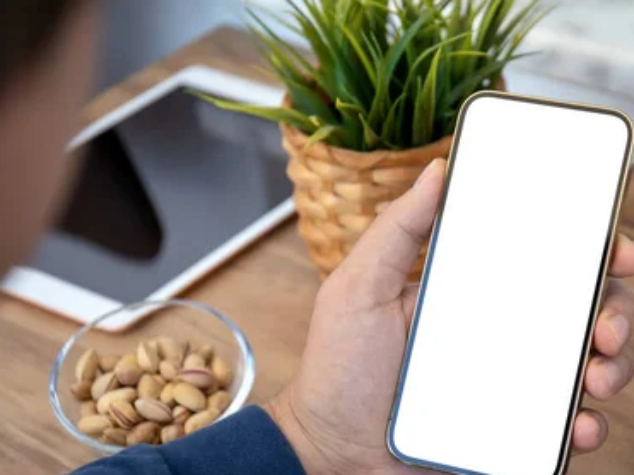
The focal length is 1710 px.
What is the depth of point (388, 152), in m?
0.74
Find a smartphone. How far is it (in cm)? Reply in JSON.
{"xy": [511, 291], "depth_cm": 67.2}
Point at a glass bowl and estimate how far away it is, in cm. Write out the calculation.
Position in the image: (147, 328)
Edge pixels: (50, 380), (240, 330)
Size in the image = √((240 - 50)² + (380 - 330)²) = 196 px
True size ≈ 9.0 cm
Distance from the camera = focal length × true size / size in the image = 1710 × 9.0 / 196 = 78.5 cm
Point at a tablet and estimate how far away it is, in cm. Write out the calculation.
Position in the image: (161, 200)
Edge pixels: (41, 306), (281, 91)
Size in the image = √((281 - 41)² + (306 - 91)²) = 322 px
True size ≈ 17.0 cm
Distance from the camera = focal length × true size / size in the image = 1710 × 17.0 / 322 = 90.3 cm
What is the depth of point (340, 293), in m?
0.69
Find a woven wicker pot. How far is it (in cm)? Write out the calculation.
Position in the image: (351, 190)
Edge pixels: (296, 228), (504, 89)
Size in the image = √((504 - 296)² + (228 - 89)²) = 250 px
True size ≈ 11.1 cm
Distance from the camera = focal length × true size / size in the image = 1710 × 11.1 / 250 = 75.9 cm
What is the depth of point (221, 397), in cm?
74.2
